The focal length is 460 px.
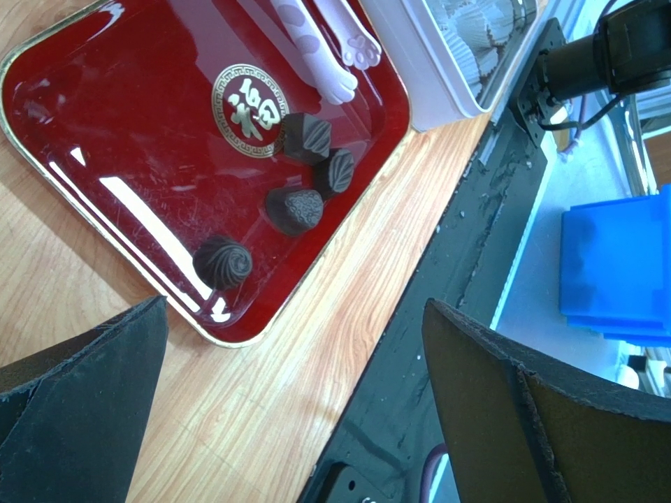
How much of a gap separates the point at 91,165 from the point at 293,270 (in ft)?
0.398

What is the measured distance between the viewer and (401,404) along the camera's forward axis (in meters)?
0.344

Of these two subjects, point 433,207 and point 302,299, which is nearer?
point 302,299

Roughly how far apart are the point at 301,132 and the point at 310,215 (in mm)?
53

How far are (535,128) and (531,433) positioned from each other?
0.525 meters

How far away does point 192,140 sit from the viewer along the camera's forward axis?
23.5 cm

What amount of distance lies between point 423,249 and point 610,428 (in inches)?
12.71

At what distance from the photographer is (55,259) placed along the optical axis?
7.35 inches

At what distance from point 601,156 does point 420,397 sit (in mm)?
555

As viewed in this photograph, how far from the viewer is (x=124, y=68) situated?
211 mm

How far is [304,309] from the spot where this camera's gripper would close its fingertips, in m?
0.139

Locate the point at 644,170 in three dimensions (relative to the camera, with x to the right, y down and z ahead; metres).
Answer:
(0.519, -0.137, 0.808)

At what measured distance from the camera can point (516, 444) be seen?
0.089m

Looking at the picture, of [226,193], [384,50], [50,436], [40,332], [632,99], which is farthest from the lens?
[632,99]

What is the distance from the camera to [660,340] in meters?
0.606

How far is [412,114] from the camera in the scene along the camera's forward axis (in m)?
0.367

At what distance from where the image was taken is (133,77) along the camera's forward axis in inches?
8.44

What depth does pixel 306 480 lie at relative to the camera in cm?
27.9

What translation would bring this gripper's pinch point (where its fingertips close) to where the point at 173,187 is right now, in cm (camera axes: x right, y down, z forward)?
(-6.9, -5.3, 7.7)

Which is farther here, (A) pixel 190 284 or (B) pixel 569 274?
(B) pixel 569 274

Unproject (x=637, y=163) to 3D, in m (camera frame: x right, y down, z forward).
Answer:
(0.493, -0.145, 0.786)

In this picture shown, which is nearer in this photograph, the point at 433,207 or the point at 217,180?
the point at 217,180

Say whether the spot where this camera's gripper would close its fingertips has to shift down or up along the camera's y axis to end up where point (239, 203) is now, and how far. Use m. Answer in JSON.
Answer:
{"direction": "up", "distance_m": 0.047}

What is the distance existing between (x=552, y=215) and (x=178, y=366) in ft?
1.629

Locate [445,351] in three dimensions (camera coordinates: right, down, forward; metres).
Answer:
(0.030, 0.028, 0.130)

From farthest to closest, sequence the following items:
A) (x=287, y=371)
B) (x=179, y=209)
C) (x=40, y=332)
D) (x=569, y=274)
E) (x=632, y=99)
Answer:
(x=632, y=99), (x=569, y=274), (x=287, y=371), (x=179, y=209), (x=40, y=332)

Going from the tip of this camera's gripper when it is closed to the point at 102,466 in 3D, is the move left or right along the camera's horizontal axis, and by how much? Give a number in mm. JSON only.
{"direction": "left", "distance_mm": 38}
